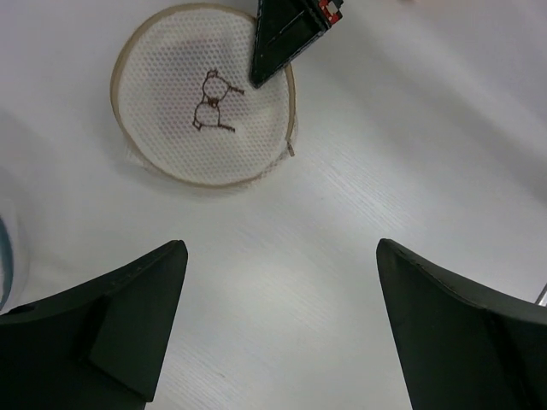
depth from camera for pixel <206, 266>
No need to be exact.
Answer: The camera is 35 cm from pixel <206, 266>.
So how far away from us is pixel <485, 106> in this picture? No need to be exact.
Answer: Roughly 42 cm.
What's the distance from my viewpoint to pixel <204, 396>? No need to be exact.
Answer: I'd estimate 35 cm.
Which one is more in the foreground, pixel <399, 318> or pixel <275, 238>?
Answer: That's pixel <399, 318>.
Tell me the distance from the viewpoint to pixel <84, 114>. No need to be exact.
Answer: I'd say 34 cm.
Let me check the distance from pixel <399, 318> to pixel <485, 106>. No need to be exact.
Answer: I get 41 cm.
